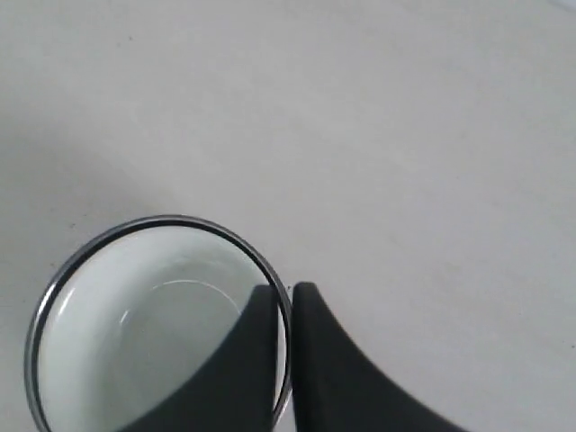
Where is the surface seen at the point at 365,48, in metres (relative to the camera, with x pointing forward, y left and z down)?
(0.331, -0.059, -0.111)

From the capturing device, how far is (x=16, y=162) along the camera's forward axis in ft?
1.078

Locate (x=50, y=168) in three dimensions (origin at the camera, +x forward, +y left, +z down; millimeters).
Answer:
(328, 173, -22)

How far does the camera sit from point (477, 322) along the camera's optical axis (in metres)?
0.291

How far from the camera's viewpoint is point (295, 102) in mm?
327

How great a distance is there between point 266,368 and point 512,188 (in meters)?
0.280

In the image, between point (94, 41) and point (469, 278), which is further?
point (94, 41)

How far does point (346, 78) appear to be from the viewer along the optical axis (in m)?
0.328

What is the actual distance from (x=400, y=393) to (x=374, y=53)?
298 mm

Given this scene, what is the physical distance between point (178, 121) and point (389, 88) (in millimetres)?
157

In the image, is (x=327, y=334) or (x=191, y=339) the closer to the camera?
(x=327, y=334)

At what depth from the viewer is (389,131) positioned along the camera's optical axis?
12.54 inches

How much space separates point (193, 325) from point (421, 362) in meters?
0.148

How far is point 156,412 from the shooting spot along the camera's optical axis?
0.063 meters

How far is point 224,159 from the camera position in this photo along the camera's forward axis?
1.059ft

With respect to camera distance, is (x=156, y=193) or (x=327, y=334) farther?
(x=156, y=193)

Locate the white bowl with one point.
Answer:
(136,334)

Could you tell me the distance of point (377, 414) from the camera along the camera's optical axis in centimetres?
6.2
